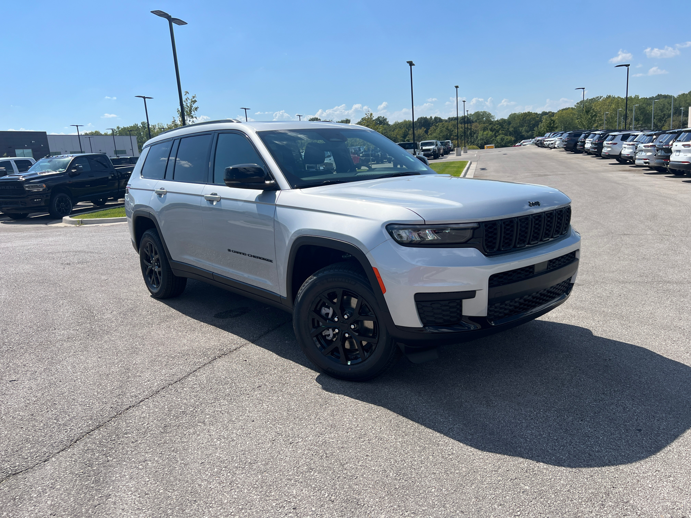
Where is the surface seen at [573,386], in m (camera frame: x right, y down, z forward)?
(1.56, 0.87, 3.50)

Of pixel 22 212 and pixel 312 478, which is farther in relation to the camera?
pixel 22 212

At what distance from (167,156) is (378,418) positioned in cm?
390

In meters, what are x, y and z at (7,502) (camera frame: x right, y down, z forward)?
(-1.71, 1.23, 2.59)

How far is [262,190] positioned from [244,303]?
6.97 ft

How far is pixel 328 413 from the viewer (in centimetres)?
332

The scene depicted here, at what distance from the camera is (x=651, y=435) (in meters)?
2.89

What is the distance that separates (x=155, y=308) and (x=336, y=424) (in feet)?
11.2

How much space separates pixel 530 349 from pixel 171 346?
3.11 m

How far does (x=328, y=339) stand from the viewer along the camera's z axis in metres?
3.83

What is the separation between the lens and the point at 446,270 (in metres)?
3.09

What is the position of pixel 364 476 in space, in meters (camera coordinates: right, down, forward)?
(0.10, 1.13, 2.66)

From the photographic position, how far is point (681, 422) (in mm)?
3000

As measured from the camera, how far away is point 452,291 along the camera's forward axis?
3.11 m

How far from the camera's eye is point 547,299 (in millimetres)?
3617

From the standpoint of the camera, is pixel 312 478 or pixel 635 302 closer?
pixel 312 478

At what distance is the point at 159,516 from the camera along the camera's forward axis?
7.97ft

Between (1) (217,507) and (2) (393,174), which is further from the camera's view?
(2) (393,174)

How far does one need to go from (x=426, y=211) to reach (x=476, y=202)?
373 mm

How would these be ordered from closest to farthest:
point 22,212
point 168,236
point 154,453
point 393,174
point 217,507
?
1. point 217,507
2. point 154,453
3. point 393,174
4. point 168,236
5. point 22,212

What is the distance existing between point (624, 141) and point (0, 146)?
85.4 metres

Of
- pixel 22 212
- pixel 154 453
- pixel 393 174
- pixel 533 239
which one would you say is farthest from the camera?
pixel 22 212

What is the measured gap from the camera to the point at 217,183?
473cm
